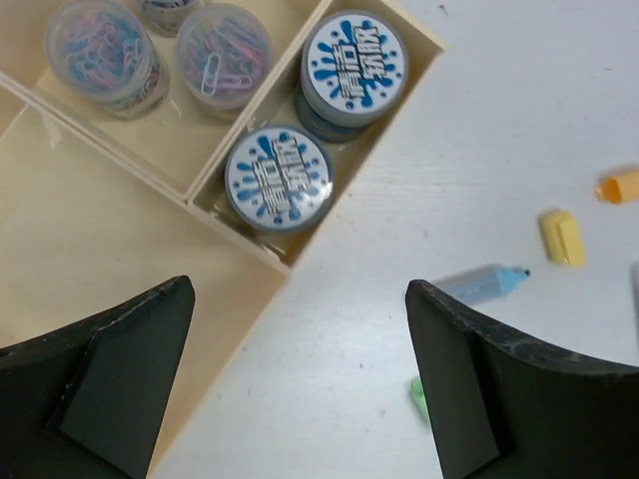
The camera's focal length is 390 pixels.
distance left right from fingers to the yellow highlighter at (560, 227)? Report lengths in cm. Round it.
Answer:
Right by 20 centimeters.
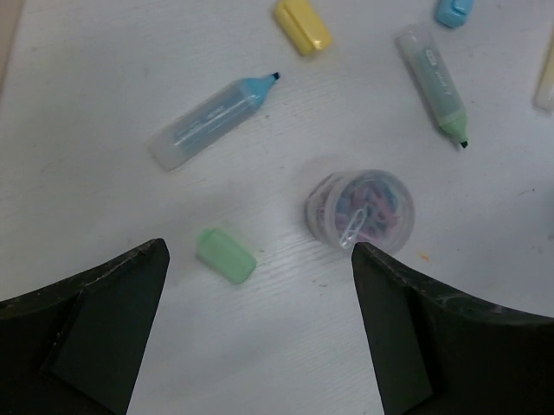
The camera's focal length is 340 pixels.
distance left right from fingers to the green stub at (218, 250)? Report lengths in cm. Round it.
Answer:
Left by 3 centimeters.
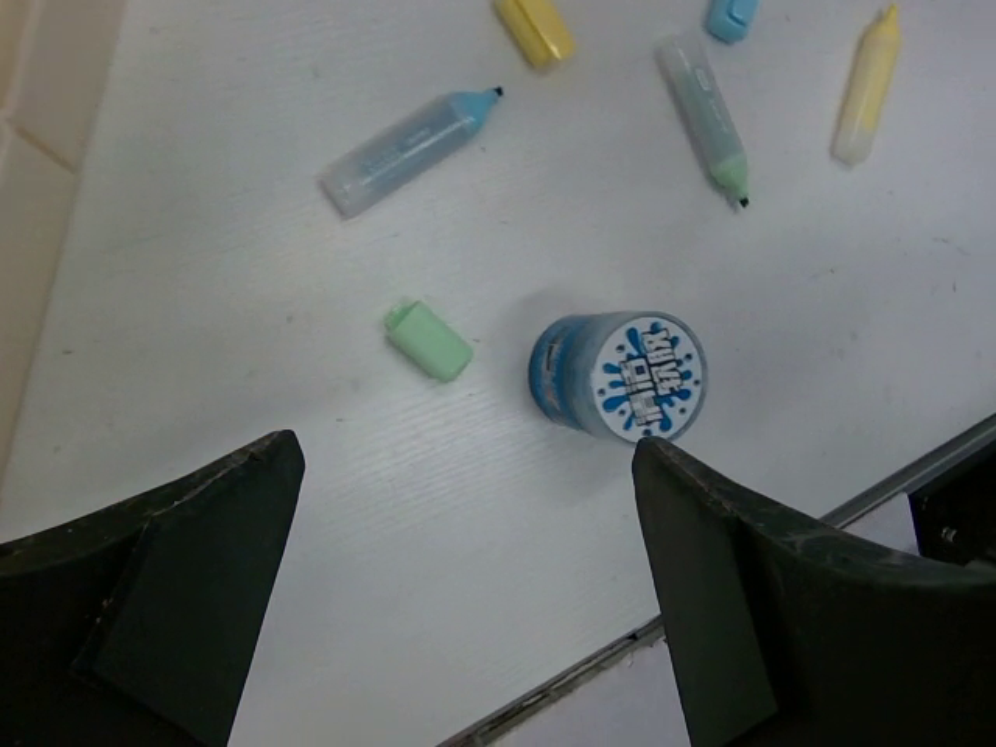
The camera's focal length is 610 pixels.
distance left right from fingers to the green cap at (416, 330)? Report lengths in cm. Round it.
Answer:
Left by 3 centimeters.
